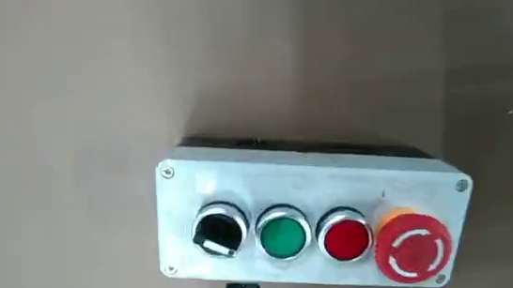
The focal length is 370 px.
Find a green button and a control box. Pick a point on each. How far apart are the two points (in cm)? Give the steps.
Green button: at (282, 235), depth ≈ 19.1 cm
Control box: at (253, 212), depth ≈ 19.6 cm
Offset across the image ≈ 1.9 cm
Depth offset = 19.6 − 19.1 = 0.5 cm
Straight-line distance = √(offset across the image² + depth offset²) = √(1.9² + 0.5²) = 2.0 cm
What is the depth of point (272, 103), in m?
0.244
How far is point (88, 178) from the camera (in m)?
0.258
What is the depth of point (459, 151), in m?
0.256
